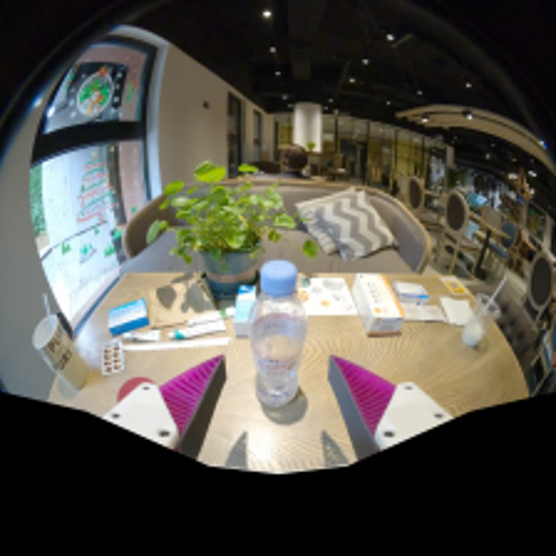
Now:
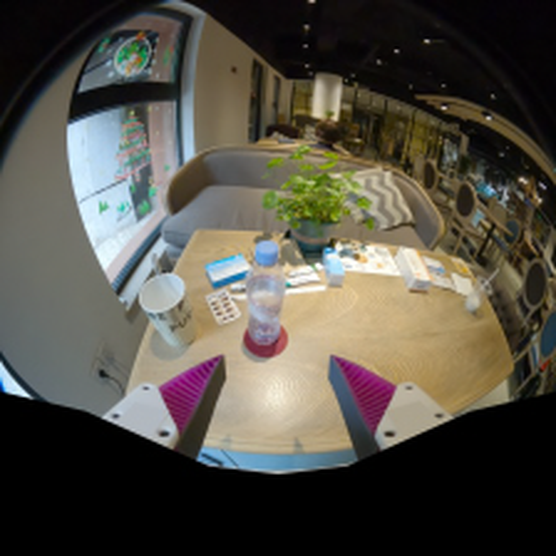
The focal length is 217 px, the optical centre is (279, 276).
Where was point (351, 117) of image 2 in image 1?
[334, 148]
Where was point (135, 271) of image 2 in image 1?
hidden
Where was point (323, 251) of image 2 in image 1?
[238, 291]
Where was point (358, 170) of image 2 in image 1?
[327, 194]
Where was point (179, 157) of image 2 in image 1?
[147, 199]
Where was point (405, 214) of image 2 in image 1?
[385, 236]
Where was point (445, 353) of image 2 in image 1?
hidden
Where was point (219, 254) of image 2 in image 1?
[131, 299]
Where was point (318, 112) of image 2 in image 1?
[300, 146]
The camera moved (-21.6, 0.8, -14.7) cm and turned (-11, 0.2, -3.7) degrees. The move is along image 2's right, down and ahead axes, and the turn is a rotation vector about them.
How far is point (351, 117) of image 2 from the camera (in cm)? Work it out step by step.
Same point in image 1: (334, 148)
Lens distortion: too large to triangulate
Depth by eye ≈ 436.6 cm
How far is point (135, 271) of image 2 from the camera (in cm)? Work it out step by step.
Same point in image 1: hidden, so can't triangulate
Depth by eye ≈ 108.9 cm
